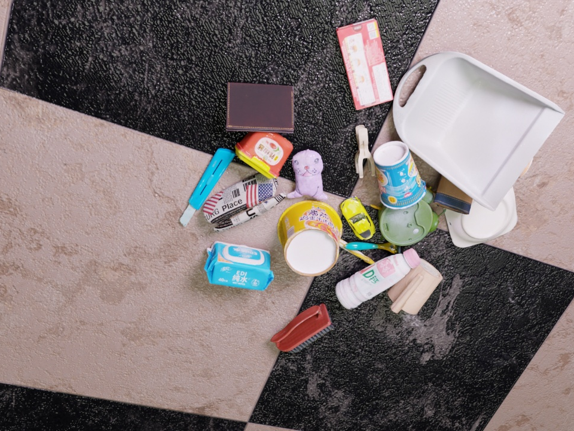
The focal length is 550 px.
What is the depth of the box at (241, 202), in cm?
109.2
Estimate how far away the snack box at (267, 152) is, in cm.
104.0
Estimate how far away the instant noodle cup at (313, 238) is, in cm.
112.2
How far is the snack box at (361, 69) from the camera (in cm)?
102.4
